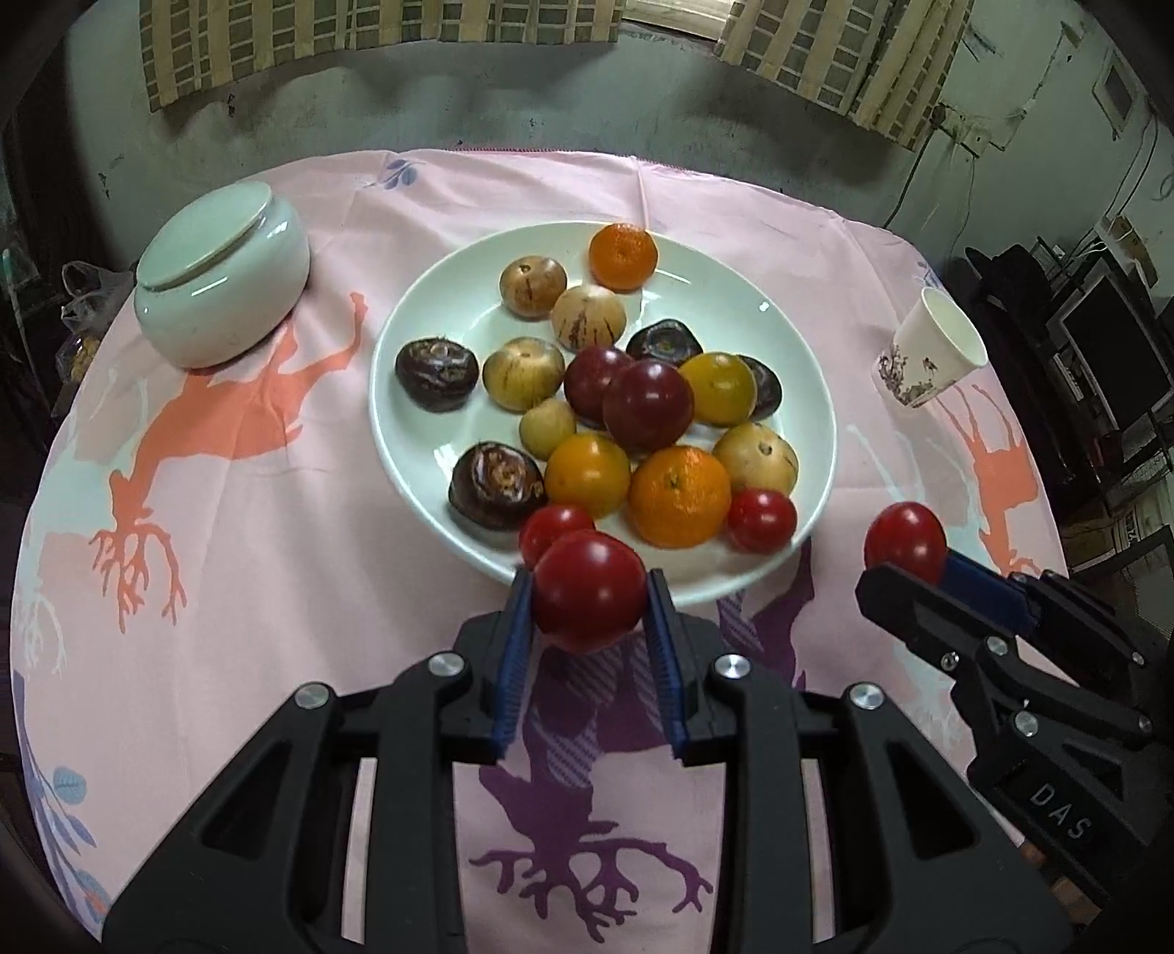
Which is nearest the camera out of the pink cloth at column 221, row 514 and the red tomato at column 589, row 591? the red tomato
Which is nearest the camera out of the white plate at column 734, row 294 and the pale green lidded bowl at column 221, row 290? the pale green lidded bowl
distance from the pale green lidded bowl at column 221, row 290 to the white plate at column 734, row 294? 33.0 centimetres
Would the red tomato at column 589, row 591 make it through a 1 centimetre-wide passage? nope
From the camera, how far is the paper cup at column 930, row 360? 24.1 centimetres
